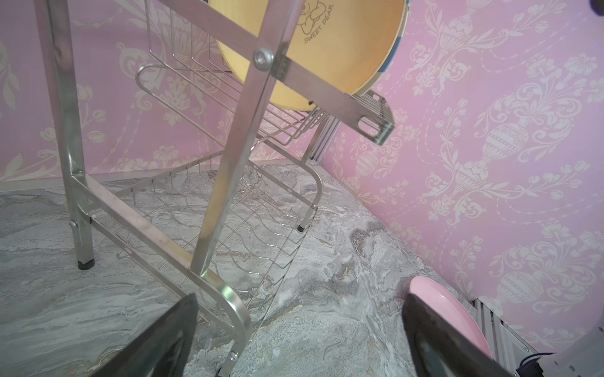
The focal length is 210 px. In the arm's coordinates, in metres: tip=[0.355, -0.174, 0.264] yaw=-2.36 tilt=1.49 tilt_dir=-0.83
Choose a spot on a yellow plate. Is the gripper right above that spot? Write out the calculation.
Yellow plate: at (347, 32)
Spot straight below the gripper: below the image
Gap right in the image ≈ 0.004 m
Gap up in the image ≈ 0.221 m
Image right, in the arm's axes = (cos(yaw), sin(yaw)) = (cos(-2.36), sin(-2.36)) = (-0.710, -0.704)
Image up, in the arm's axes = (-sin(yaw), cos(yaw)) = (0.704, -0.710)
Move = gap right × image right + gap up × image up = 0.004 × (-0.710, -0.704) + 0.221 × (0.704, -0.710) = (0.153, -0.160) m
Target = tip + move = (0.355, -0.174) + (0.153, -0.160) = (0.508, -0.334) m
Length of the move = √(0.153² + (-0.160)²) = 0.221 m
Lined up (within 0.02 m)? 0.221 ≥ 0.02, so no
